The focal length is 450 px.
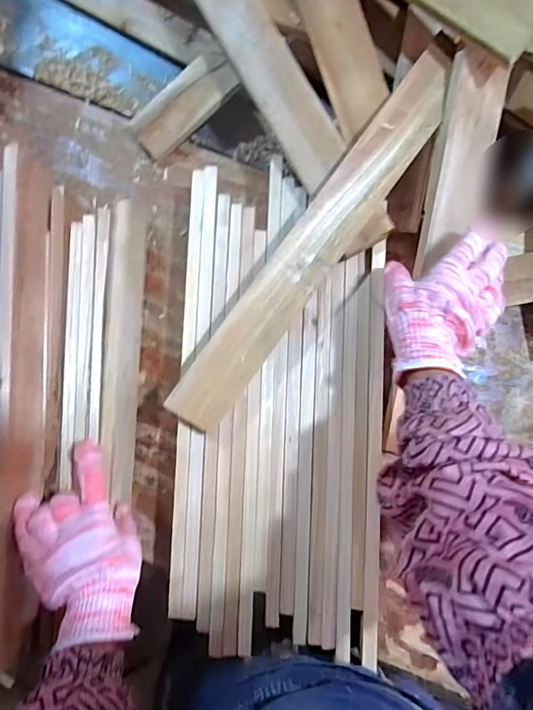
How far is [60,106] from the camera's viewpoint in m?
0.60

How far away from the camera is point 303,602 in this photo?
0.48 m

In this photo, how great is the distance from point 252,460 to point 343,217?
0.915 feet

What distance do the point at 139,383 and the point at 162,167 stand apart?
0.28 metres

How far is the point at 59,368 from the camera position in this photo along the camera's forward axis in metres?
0.50

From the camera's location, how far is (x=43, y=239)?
0.51m

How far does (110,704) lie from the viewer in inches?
13.68

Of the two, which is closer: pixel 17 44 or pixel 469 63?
pixel 469 63

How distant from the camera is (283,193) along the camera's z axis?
525 mm

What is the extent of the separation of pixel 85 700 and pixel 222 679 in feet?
0.53

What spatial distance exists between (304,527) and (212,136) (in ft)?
1.67

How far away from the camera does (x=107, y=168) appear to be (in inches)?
23.28

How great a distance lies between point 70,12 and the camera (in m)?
0.62

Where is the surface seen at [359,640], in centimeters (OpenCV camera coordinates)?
(10.0, 30.7, 48.5)

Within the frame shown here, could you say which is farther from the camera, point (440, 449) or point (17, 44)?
point (17, 44)

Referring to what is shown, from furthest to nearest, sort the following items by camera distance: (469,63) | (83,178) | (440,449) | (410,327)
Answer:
(83,178) > (469,63) > (410,327) > (440,449)

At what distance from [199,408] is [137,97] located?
43.9 cm

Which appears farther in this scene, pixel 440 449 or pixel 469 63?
pixel 469 63

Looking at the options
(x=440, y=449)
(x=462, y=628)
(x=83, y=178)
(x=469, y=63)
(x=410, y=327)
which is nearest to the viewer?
(x=462, y=628)

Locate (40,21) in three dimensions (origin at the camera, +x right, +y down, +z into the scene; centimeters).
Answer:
(-31.1, -46.1, 62.1)

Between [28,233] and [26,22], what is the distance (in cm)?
36.3

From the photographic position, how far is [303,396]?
0.50 meters

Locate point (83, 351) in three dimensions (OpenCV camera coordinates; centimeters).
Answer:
(-20.5, -0.4, 50.7)
